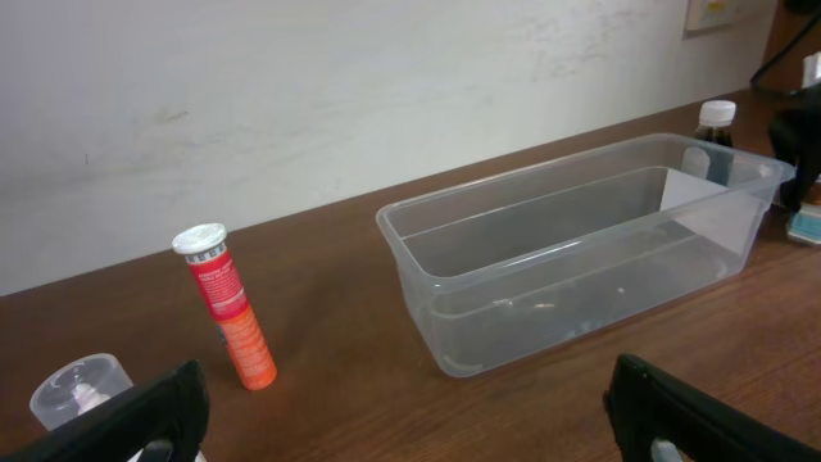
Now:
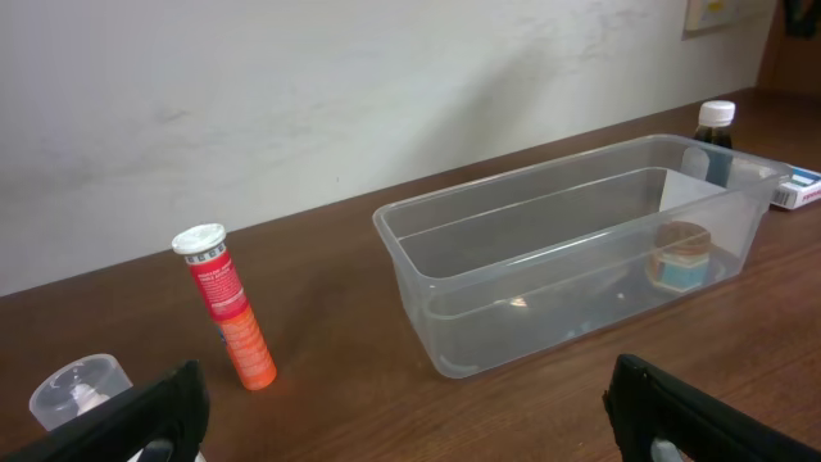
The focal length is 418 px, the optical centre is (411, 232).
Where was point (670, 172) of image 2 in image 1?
[671, 171]
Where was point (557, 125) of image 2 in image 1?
[557, 124]
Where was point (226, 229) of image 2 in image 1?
[226, 228]
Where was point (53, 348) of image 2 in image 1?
[53, 348]
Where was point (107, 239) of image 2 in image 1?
[107, 239]
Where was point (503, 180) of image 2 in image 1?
[504, 179]
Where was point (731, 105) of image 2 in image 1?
[732, 105]
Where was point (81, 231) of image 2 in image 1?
[81, 231]
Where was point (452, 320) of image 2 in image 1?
[453, 319]
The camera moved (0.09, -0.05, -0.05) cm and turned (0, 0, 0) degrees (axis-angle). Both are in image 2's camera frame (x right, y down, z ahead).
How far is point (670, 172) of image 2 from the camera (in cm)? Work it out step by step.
Match in image 1: (671, 171)
Lens distortion: small
With the camera's turn undone = (671, 171) rotated by (0, 0, 0) degrees = (671, 171)
Shift in x = 671 - 670 = 1 px, too small to triangulate
Estimated depth ~ 42.7 cm
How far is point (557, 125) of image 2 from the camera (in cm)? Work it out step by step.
Match in image 1: (557, 124)
Lens distortion: small
With the camera's turn undone = (557, 124) rotated by (0, 0, 0) degrees = (557, 124)
Shift in y = 124 - 125 = -1 px, too small to triangulate
Estimated depth ~ 76.3 cm
